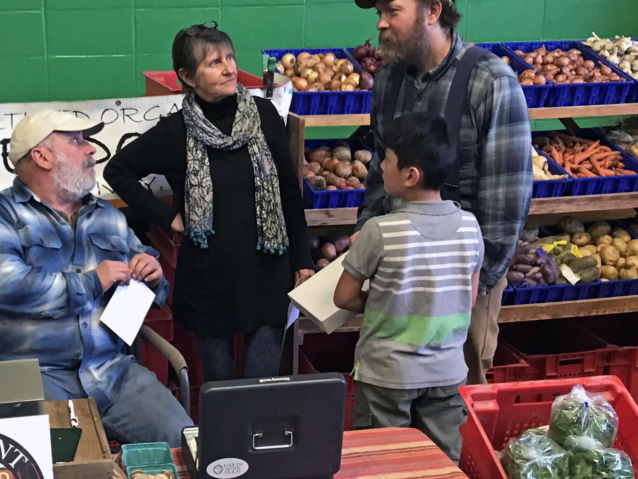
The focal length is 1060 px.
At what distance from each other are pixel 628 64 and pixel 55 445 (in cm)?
393

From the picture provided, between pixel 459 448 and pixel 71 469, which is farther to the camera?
pixel 459 448

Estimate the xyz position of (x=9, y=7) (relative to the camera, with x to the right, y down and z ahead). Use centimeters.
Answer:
(-157, -119, 530)

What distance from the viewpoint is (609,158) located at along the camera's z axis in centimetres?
531

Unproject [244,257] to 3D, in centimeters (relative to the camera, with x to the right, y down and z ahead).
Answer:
(-28, 7, 392)

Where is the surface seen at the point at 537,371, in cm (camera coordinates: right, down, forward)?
(103, 64, 524)

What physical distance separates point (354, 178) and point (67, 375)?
1.80 m

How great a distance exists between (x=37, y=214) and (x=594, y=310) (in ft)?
9.17

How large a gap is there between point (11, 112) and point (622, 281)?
2884 mm

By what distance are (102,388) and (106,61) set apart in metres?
2.54

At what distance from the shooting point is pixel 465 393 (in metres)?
3.03

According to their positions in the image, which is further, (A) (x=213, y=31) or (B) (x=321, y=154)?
(B) (x=321, y=154)

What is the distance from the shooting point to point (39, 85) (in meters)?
5.45

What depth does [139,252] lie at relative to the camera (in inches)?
142

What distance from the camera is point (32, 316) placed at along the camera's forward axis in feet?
11.0

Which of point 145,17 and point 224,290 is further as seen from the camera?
point 145,17

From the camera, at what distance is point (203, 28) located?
12.7 ft

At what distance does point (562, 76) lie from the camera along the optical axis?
509cm

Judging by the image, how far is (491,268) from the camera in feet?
12.0

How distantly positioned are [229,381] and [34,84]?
348 centimetres

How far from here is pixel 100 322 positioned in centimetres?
346

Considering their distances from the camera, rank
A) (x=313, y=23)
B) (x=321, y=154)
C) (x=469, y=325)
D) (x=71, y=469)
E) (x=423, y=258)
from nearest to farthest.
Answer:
(x=71, y=469)
(x=423, y=258)
(x=469, y=325)
(x=321, y=154)
(x=313, y=23)

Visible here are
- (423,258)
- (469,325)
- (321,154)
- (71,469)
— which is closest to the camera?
(71,469)
